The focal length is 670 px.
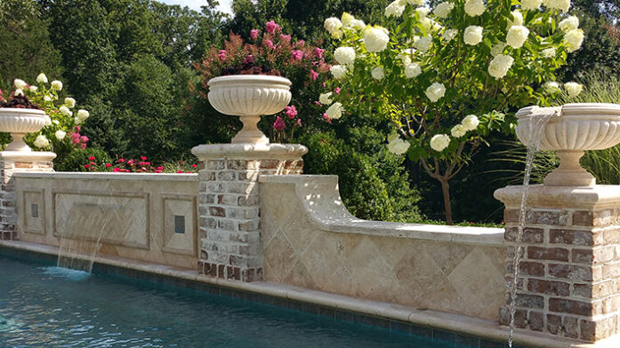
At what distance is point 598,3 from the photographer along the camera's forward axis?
36.2m

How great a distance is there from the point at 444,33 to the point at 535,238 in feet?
6.66

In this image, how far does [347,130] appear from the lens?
1516 cm

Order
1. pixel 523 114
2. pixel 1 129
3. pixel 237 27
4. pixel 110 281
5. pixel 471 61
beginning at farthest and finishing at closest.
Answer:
pixel 237 27, pixel 1 129, pixel 110 281, pixel 471 61, pixel 523 114

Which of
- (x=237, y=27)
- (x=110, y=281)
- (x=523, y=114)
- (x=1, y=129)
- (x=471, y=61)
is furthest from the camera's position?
(x=237, y=27)

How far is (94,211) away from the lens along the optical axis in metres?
8.91

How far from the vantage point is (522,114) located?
4.81 meters

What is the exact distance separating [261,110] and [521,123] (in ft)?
9.60

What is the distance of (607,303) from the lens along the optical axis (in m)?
4.68

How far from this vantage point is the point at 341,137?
1532 centimetres

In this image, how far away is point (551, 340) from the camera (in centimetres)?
464

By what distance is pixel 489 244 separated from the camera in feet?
16.8

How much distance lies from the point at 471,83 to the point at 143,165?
26.1 ft

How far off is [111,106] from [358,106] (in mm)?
23093

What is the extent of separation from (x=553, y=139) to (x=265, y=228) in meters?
3.17

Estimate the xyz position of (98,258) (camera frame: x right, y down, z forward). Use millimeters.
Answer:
(-2794, 1120, 8661)

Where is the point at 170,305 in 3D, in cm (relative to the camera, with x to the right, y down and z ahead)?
(-141, 133, 665)

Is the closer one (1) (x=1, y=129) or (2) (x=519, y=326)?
(2) (x=519, y=326)

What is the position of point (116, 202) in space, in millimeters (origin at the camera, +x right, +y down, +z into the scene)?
(-2497, 373, 8521)

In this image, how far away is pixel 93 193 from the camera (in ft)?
29.1

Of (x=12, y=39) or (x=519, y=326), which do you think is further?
(x=12, y=39)

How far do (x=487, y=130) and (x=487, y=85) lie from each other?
0.48 m

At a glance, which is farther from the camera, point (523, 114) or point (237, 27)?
point (237, 27)
